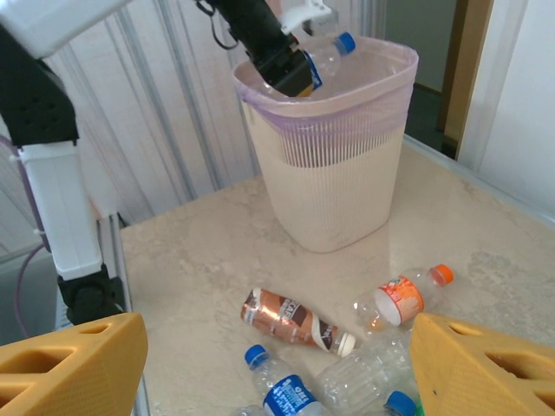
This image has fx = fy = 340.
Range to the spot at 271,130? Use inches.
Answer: 19.4 inches
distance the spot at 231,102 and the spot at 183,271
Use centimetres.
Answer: 40.0 centimetres
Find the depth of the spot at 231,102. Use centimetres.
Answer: 79.4 centimetres
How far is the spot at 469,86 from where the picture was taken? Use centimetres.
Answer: 74.5 centimetres
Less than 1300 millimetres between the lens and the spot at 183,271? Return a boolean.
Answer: True
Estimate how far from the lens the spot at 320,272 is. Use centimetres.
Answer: 59.2 centimetres
